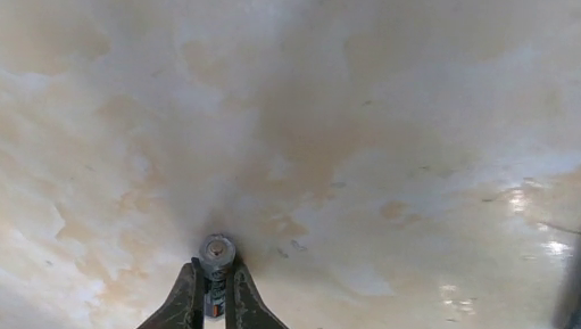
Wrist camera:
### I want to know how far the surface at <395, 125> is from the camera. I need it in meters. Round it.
0.09 meters

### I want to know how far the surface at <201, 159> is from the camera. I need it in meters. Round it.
0.12 meters

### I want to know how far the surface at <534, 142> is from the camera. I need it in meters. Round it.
0.09 meters

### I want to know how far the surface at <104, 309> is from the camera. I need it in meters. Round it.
0.21 meters

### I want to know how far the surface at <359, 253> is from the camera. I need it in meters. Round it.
0.12 meters

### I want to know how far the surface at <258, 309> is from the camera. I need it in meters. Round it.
0.10 meters

